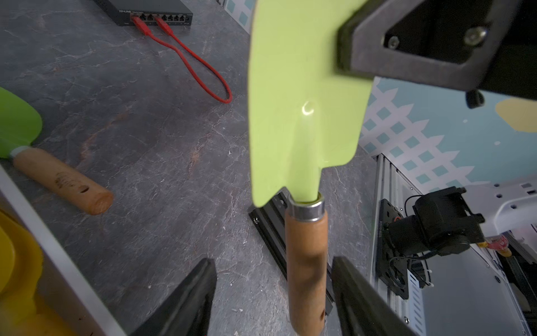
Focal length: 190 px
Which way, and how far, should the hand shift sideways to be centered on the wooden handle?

17 mm right.

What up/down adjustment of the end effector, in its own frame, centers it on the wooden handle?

8 mm up.

